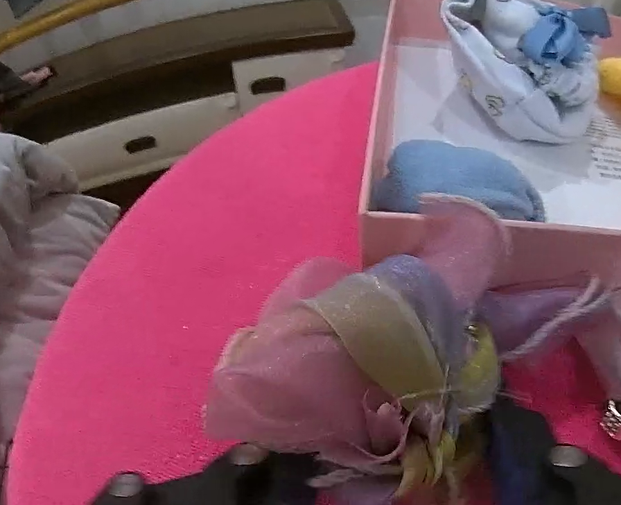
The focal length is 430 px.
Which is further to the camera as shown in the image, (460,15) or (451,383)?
(460,15)

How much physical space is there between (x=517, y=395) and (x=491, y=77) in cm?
12.9

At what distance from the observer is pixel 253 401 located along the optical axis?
0.252 feet

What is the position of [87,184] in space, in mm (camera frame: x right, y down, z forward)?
(-706, -207, 1208)

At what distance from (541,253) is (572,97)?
0.102 metres

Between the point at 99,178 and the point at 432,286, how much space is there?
133.3 centimetres

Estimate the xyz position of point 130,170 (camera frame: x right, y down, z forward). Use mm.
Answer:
(-551, -242, 1207)

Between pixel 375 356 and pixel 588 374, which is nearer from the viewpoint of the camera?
pixel 375 356

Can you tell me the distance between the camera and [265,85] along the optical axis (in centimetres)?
108.1

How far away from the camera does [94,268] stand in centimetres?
16.3

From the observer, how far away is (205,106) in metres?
1.099

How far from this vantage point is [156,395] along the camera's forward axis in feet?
0.409

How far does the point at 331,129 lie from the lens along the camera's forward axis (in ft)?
0.673

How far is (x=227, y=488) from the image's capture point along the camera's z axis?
7.2 centimetres

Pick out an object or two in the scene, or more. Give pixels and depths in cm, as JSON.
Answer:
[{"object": "pastel organza bow", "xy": [360, 369], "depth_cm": 7.6}]

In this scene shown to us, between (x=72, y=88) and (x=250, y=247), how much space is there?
1.143 meters

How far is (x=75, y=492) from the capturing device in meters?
0.105

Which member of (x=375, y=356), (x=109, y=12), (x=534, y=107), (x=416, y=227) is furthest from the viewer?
(x=109, y=12)
